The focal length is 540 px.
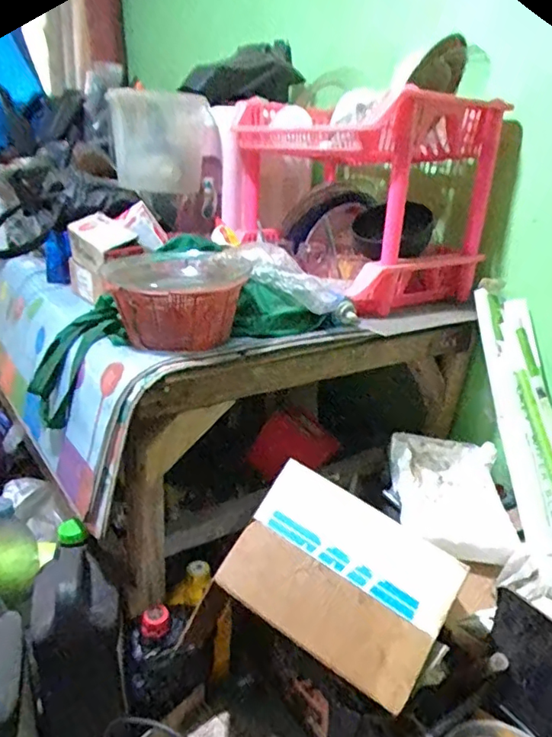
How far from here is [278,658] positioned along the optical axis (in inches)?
35.25

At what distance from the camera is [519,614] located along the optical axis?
2.277 ft

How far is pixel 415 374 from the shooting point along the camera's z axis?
104.2cm

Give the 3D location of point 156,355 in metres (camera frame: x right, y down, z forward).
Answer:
(-0.158, -0.017, 0.713)

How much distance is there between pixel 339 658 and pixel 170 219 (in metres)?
1.036

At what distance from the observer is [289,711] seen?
851 mm

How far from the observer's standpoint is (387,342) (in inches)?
36.23

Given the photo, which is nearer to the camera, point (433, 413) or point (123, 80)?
point (433, 413)

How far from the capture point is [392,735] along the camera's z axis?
688 mm

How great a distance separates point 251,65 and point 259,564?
0.966 m

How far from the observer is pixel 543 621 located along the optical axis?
0.675 meters

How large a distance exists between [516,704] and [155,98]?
118.2cm

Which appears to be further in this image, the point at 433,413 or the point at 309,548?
the point at 433,413

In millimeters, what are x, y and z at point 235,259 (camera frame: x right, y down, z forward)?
(-62, -166, 815)

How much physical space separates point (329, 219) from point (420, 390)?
0.388 metres

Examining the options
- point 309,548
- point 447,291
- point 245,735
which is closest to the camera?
point 309,548

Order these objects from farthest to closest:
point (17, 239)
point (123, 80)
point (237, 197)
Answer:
point (123, 80), point (17, 239), point (237, 197)

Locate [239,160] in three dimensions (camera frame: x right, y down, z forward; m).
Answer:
(-0.078, -0.439, 1.138)

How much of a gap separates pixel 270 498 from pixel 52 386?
0.378 metres

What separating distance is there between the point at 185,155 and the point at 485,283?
2.128 feet

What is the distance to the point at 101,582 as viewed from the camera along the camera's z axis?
78.7 centimetres

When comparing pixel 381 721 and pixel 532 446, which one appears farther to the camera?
pixel 532 446

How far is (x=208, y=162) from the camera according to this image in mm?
1166
